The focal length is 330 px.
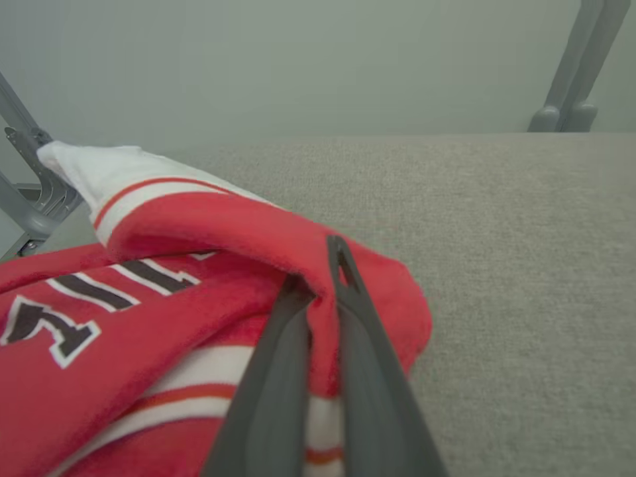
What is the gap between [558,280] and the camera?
15.0 centimetres

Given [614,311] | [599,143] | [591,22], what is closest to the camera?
[614,311]

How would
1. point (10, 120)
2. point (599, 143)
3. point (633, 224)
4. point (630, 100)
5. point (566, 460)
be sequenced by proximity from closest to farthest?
1. point (566, 460)
2. point (633, 224)
3. point (599, 143)
4. point (630, 100)
5. point (10, 120)

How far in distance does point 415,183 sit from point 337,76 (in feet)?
1.240

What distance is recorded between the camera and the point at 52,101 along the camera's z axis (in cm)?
59.4

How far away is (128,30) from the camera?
19.32 inches

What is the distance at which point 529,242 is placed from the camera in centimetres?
16.8

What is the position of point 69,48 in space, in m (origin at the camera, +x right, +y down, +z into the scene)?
(-0.427, -0.327, 0.518)

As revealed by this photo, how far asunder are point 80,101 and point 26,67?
0.102 meters

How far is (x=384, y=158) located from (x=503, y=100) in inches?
15.93

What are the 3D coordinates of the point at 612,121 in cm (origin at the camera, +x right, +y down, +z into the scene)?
(49.9, -19.8, 52.8)

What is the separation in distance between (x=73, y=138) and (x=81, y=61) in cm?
18.6

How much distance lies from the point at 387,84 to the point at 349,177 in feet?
1.205

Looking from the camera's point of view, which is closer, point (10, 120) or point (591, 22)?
point (591, 22)

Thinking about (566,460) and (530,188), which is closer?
(566,460)

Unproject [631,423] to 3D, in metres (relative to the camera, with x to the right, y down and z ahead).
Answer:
(0.109, 0.065, 0.109)

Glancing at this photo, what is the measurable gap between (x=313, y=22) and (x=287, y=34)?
44mm

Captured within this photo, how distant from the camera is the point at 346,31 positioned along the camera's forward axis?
0.465 m

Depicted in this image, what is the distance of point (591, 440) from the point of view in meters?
0.108

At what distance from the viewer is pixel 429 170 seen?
0.225 m

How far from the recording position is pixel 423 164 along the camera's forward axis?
0.232 metres

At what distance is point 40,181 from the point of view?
0.671m

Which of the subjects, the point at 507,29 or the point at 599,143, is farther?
the point at 507,29
